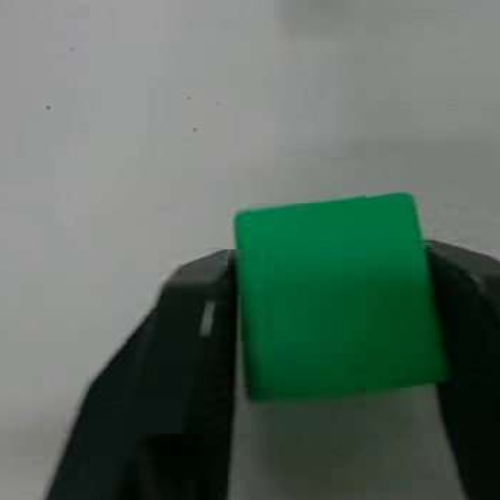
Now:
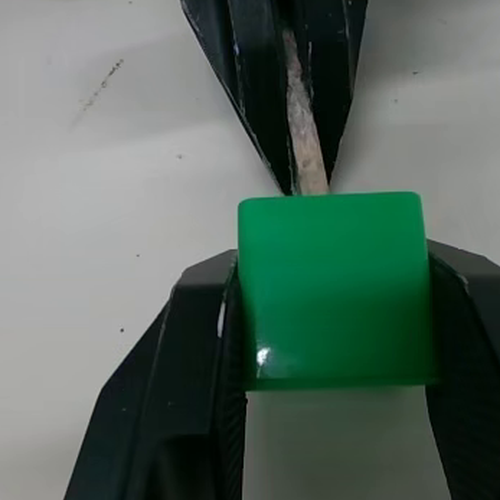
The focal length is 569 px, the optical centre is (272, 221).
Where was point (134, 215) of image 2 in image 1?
[73, 15]
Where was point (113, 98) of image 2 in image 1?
out of view
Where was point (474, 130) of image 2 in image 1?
out of view
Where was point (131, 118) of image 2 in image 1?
out of view
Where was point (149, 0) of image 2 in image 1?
out of view
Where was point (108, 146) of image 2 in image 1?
out of view
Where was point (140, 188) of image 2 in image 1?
out of view
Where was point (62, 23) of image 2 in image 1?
out of view
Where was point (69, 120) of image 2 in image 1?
out of view
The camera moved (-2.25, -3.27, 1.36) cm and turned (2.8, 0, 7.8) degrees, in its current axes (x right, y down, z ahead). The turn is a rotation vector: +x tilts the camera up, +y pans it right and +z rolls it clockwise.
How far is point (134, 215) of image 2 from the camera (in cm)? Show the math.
Same point in image 1: (73, 15)
Lens distortion: small
Corrected for the turn = (73, 15) rotated by (-2.8, 0, -7.8) degrees = (52, 74)
Parallax in y = 74 - 215 = -141 px
Pixels from centre = 74 - 221 = -147 px
Depth = (focal length * move down - pixels from centre * move ahead) / parallax = (569 * (-3.27) - (-147) * 1.36) / (-141) = (-1860.63 - (-199.92)) / (-141) = -1660.71 / (-141) = 11.8 cm
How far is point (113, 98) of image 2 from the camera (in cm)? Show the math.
Same point in image 1: out of view, so can't triangulate
Depth ≈ 12.8 cm
